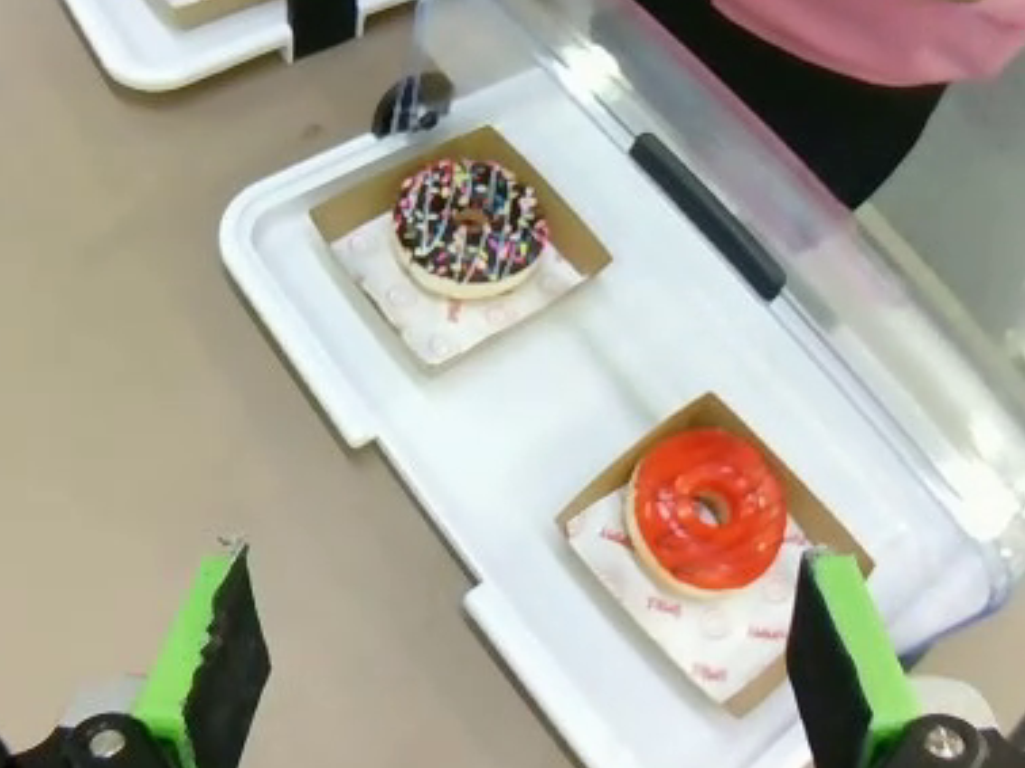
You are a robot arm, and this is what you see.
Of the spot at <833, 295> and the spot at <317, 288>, the spot at <833, 295> is higher.
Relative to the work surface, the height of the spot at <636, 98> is 196 millimetres.
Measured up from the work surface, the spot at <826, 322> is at 200 millimetres.
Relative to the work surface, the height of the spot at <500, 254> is 41 millimetres.
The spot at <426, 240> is 41 millimetres above the work surface.
